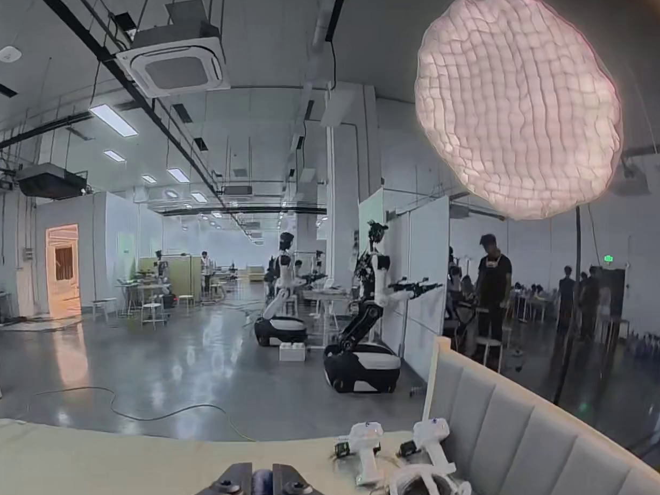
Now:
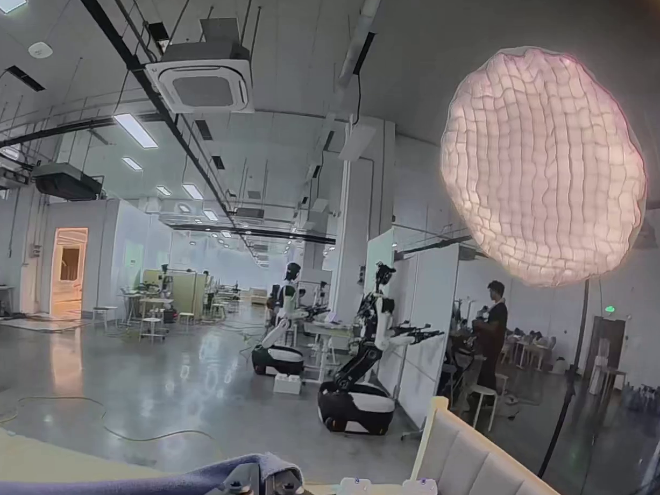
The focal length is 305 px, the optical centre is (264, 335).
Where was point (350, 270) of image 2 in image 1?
[344, 235]
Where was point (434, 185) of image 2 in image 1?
[420, 145]
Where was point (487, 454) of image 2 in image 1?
[494, 386]
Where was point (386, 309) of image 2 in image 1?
[382, 266]
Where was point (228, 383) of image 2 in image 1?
[234, 358]
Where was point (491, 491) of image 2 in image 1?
[504, 422]
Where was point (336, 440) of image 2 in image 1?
[345, 401]
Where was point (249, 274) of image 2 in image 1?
[244, 252]
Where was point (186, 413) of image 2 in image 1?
[196, 390]
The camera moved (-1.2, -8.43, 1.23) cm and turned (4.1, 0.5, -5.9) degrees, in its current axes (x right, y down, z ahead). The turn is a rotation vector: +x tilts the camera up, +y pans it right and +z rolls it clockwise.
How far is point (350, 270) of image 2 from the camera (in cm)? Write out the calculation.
Same point in image 1: (344, 235)
Lens distortion: small
With the camera's turn undone = (344, 235) rotated by (-4.1, -0.5, 5.9) degrees = (348, 267)
Shift in y = 267 - 270 = -3 px, too small to triangulate
Depth by eye ≈ 584.7 cm
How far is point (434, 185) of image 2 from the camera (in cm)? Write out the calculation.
Same point in image 1: (420, 145)
Lens distortion: too large to triangulate
Depth by eye ≈ 624.3 cm
